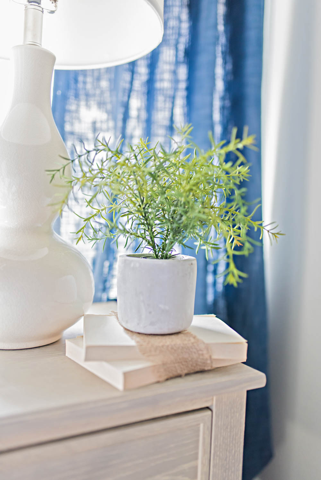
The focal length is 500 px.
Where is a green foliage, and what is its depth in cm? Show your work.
Pixel: (169, 197)
Edges: (52, 178), (280, 234)
Apparent span = sqrt((280 - 52)^2 + (234 - 178)^2) = 235 px
Physical span ≈ 30.2 cm
Distance from the camera = focal length * physical span / apparent span = 500 * 30.2 / 235 = 64.3 cm
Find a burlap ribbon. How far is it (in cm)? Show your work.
Pixel: (173, 352)
Edges: (111, 314), (212, 364)
Apparent span = sqrt((212 - 111)^2 + (364 - 314)^2) = 113 px
Physical span ≈ 13.5 cm
Distance from the camera = focal length * physical span / apparent span = 500 * 13.5 / 113 = 59.7 cm
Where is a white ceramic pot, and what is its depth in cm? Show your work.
Pixel: (155, 293)
Edges: (117, 291), (194, 295)
Apparent span = sqrt((194 - 117)^2 + (295 - 291)^2) = 77 px
Physical span ≈ 9.7 cm
Distance from the camera = focal length * physical span / apparent span = 500 * 9.7 / 77 = 63.0 cm
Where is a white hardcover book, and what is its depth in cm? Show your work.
Pixel: (123, 367)
Edges: (65, 354), (241, 361)
Apparent span = sqrt((241 - 65)^2 + (361 - 354)^2) = 176 px
Physical span ≈ 20.0 cm
Distance from the camera = focal length * physical span / apparent span = 500 * 20.0 / 176 = 56.8 cm
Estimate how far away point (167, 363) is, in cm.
58.6
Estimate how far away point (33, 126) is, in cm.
70.0
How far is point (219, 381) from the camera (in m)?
0.606
